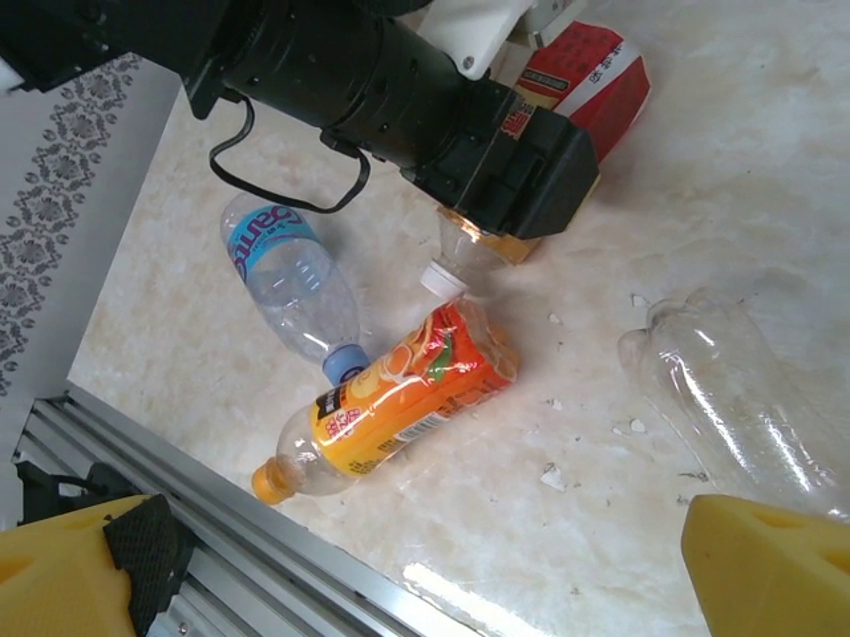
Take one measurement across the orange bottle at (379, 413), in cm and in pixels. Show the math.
True size ≈ 5.8 cm
Edges: (353, 371), (401, 447)
Apparent size = √((401 - 353)² + (447 - 371)²) = 90 px
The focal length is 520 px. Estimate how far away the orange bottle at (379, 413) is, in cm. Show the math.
Distance from the camera = focal length · true size / apparent size = 520 · 5.8 / 90 = 33.5 cm
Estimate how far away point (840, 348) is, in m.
0.249
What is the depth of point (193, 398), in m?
0.513
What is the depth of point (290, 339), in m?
0.381
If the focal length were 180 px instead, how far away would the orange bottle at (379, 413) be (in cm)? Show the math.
Distance from the camera = focal length · true size / apparent size = 180 · 5.8 / 90 = 11.6 cm
